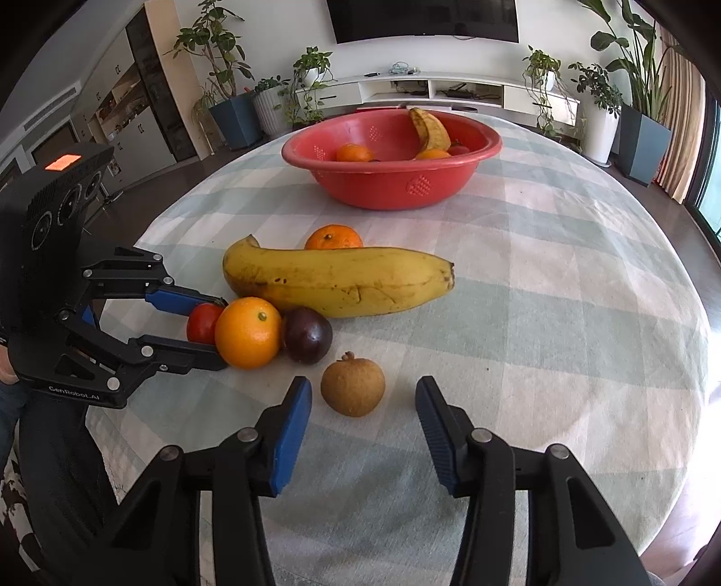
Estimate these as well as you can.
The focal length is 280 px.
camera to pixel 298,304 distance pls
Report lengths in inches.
Roughly 5 inches.

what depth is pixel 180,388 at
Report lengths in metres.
Roughly 0.14 metres from the viewpoint.

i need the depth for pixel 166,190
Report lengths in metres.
Estimated at 1.99 metres.

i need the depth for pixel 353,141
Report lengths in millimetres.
It's 269 millimetres away.

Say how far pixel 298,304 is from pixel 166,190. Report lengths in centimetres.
They're about 288 centimetres apart.

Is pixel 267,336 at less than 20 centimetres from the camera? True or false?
True.

